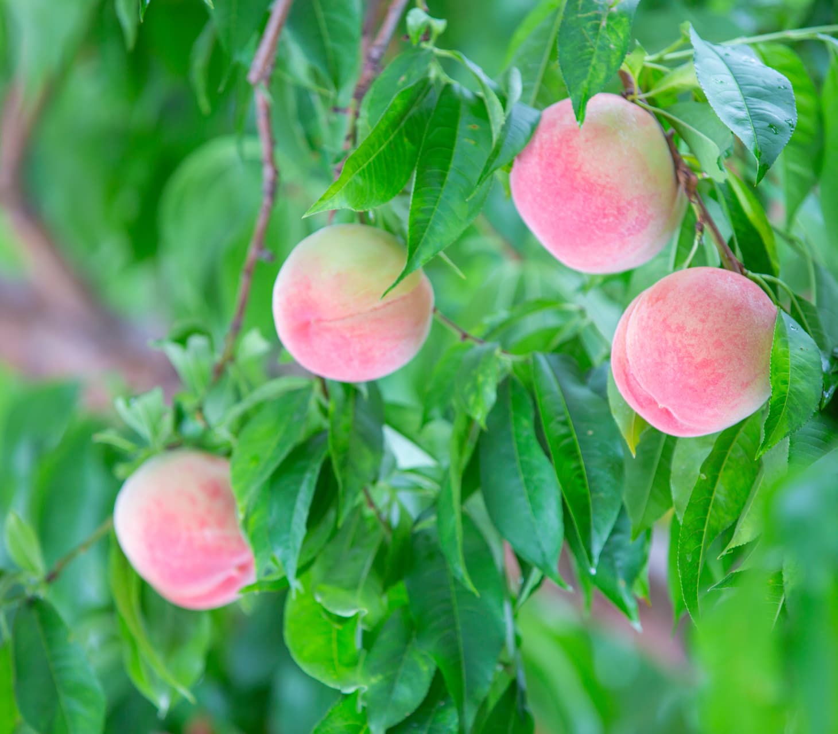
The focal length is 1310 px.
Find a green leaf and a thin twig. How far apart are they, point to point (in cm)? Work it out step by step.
Green leaf: pixel (580, 448), depth ≈ 54.1 cm
Thin twig: pixel (78, 550), depth ≈ 66.5 cm
Offset across the image ≈ 24.7 cm
Depth offset = 66.5 - 54.1 = 12.4 cm
Distance = √(offset across the image² + depth offset²) = √(24.7² + 12.4²) = 27.6 cm
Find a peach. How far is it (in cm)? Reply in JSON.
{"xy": [598, 185], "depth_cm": 51.7}
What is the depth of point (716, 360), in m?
0.484
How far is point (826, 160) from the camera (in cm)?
58.6
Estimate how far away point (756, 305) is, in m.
0.491
